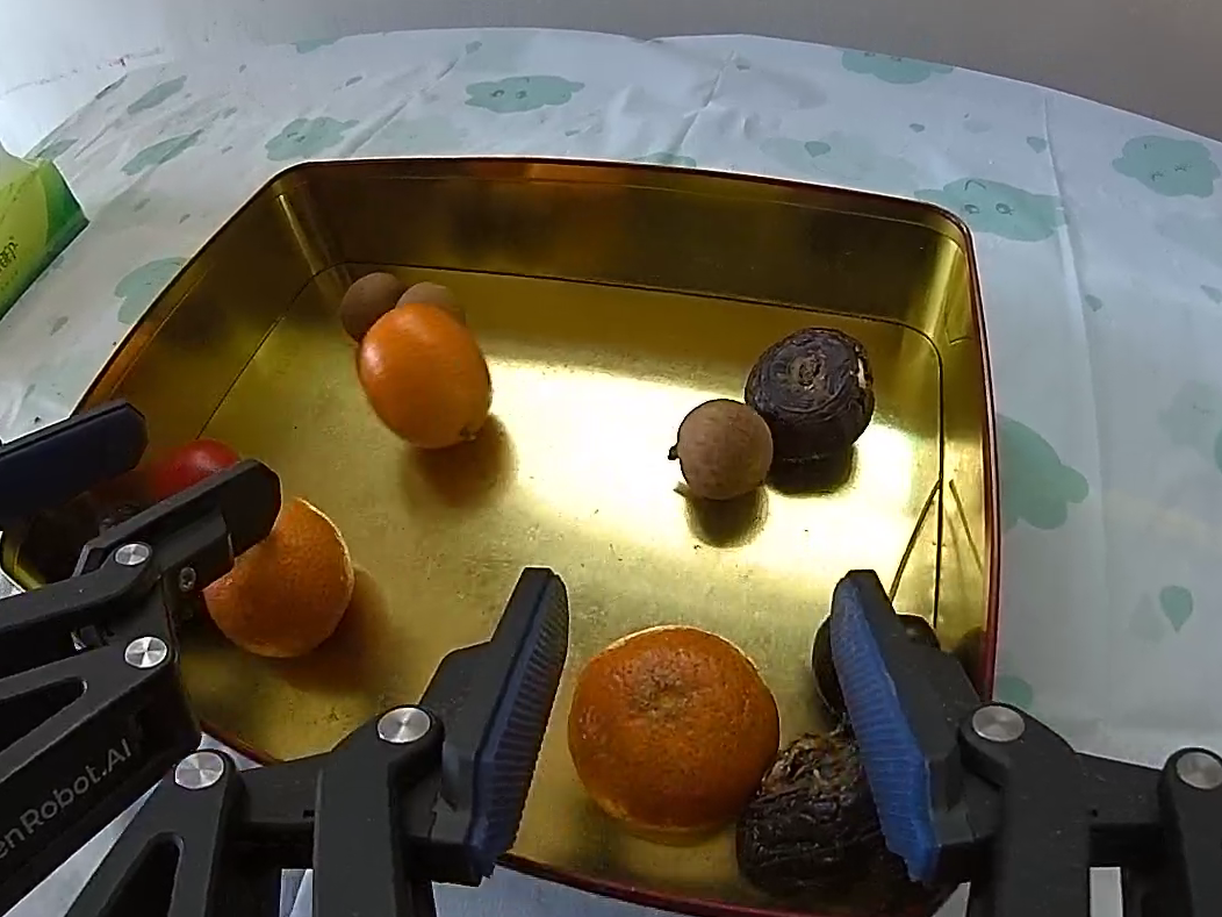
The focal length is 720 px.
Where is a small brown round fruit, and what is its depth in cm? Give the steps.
Pixel: (724, 441)
Edge pixels: (698, 406), (748, 492)
Size in pixels = sqrt((748 - 698)^2 + (492 - 406)^2) = 99 px
Actual size: about 2.5 cm
Depth = focal length * actual size / size in pixels = 720 * 2.5 / 99 = 18.2 cm
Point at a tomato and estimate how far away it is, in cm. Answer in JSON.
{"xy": [169, 473], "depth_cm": 16.1}
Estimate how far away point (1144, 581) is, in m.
0.165
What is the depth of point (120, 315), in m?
0.252
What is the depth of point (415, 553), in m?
0.179
